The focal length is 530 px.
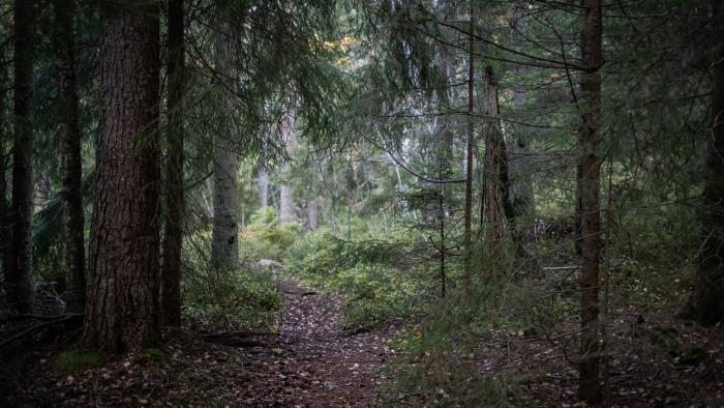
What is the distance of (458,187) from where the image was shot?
10.2 m

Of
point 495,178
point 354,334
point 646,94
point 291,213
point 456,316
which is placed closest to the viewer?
point 646,94

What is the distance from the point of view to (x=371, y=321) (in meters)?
10.1

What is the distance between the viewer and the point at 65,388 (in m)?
5.46

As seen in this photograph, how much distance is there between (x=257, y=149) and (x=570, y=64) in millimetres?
4788

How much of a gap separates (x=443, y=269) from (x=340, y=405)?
316 cm

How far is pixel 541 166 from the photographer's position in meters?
5.95

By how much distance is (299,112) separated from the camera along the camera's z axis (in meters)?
7.68

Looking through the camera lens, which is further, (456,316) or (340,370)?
(340,370)

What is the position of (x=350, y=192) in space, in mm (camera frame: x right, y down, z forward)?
(-530, -530, 23719)

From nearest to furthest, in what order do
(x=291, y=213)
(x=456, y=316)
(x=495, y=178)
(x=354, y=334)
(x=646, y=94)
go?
(x=646, y=94)
(x=456, y=316)
(x=495, y=178)
(x=354, y=334)
(x=291, y=213)

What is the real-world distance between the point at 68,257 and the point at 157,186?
1.84 meters

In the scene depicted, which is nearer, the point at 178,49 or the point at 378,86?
the point at 178,49

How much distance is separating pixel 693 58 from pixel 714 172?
5.14 ft

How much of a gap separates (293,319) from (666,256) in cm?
755

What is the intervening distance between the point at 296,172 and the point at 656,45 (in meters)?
17.9

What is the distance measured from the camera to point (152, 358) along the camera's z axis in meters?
6.17

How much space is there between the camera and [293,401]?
20.9 feet

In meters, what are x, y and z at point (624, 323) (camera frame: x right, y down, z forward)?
(2.85, 1.30, 5.78)

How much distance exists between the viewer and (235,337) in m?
8.27

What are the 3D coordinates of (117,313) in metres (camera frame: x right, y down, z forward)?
(-2.79, 1.24, 6.07)

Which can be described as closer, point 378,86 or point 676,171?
point 676,171

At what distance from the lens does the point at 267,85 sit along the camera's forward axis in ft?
26.4
